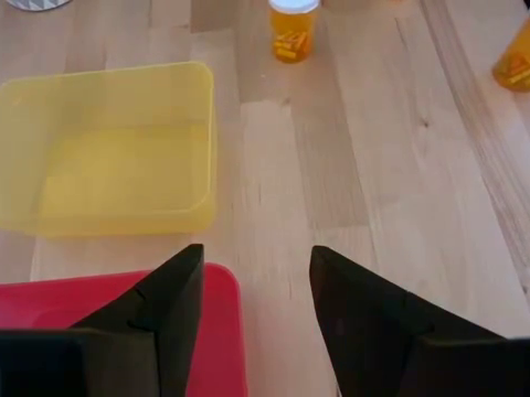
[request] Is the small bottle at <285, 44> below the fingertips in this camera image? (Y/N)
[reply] N
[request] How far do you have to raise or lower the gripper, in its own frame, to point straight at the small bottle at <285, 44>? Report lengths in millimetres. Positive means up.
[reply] 80
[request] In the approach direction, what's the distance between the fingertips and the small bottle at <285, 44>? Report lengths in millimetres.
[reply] 269
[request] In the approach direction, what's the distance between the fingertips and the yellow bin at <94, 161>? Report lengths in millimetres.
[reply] 229
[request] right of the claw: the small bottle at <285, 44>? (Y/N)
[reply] Y
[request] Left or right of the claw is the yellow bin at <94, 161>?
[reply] left
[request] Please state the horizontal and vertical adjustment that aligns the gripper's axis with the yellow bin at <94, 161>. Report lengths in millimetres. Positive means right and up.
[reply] -134, -23
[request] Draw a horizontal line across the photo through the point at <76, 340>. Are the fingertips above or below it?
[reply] above
